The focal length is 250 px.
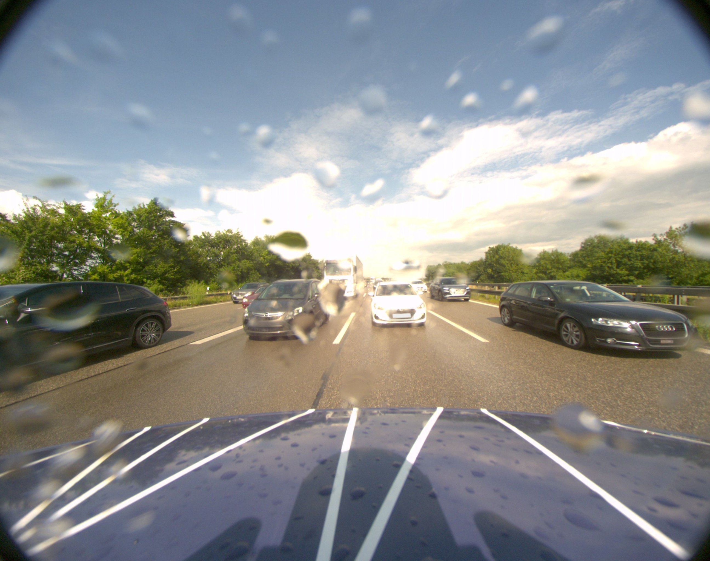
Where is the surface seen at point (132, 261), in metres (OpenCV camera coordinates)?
(-16.68, -1.63, 18.60)

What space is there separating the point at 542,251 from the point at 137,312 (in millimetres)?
59598

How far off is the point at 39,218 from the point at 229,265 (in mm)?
18747

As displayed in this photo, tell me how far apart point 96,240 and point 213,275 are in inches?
579

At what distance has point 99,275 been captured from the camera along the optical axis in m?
16.6

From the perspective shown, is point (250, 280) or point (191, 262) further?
point (250, 280)

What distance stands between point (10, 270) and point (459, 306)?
942 inches

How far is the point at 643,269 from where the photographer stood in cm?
3086

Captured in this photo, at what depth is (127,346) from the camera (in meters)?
5.58

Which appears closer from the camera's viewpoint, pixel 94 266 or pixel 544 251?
pixel 94 266

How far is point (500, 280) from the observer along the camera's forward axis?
2635 inches

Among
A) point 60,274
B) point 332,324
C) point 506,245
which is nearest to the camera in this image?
point 332,324

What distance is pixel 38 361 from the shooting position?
4102mm

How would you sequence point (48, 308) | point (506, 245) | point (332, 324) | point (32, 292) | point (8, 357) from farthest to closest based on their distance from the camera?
point (506, 245) → point (32, 292) → point (332, 324) → point (48, 308) → point (8, 357)

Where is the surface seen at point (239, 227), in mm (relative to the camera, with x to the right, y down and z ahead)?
(-16079, -7632, 34196)

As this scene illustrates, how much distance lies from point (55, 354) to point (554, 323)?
31.8 feet

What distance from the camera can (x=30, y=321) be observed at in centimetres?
396

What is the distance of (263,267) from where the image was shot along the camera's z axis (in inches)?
1679

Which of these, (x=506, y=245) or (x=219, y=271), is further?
(x=506, y=245)

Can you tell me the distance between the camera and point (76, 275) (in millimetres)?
16013

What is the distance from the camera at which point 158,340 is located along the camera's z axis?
6299 mm

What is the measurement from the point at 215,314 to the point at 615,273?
4977 centimetres

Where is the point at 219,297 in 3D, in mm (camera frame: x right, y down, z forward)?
(-12449, 1297, 22667)
